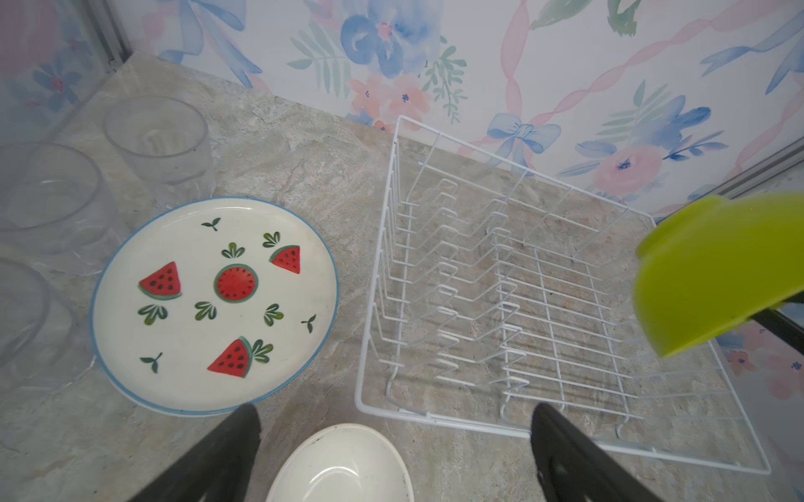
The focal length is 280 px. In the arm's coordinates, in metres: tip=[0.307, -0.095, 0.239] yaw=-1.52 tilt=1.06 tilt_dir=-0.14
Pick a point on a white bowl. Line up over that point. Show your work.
White bowl: pixel (347, 464)
Spot straight below the gripper: (326, 437)
Error right in the image ~ 0.028 m
Error up in the image ~ -0.019 m
Image right, in the arm's axes = (cos(yaw), sin(yaw)) = (cos(-1.52), sin(-1.52)) = (0.051, -0.999)
Image up, in the arm's axes = (-sin(yaw), cos(yaw)) = (0.999, 0.051)
Move = error right * image right + error up * image up = 0.028 * (0.051, -0.999) + (-0.019) * (0.999, 0.051) = (-0.018, -0.029) m
Goal = tip + move = (0.307, -0.095) + (-0.018, -0.029) = (0.289, -0.124) m
Distance to move = sqrt((-0.018)**2 + (-0.029)**2) = 0.034 m
Lined up before the move (within 0.02 m)? 0.034 >= 0.02, so no
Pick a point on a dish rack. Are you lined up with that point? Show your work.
Dish rack: pixel (503, 326)
Spot straight below the gripper: (326, 437)
Error right in the image ~ 0.238 m
Error up in the image ~ 0.127 m
Image right, in the arm's axes = (cos(yaw), sin(yaw)) = (cos(-1.52), sin(-1.52)) = (0.051, -0.999)
Image up, in the arm's axes = (-sin(yaw), cos(yaw)) = (0.999, 0.051)
Move = error right * image right + error up * image up = 0.238 * (0.051, -0.999) + 0.127 * (0.999, 0.051) = (0.139, -0.231) m
Goal = tip + move = (0.307, -0.095) + (0.139, -0.231) = (0.446, -0.326) m
Distance to move = sqrt(0.139**2 + (-0.231)**2) = 0.270 m
Lined up (within 0.02 m)? 0.270 >= 0.02, so no
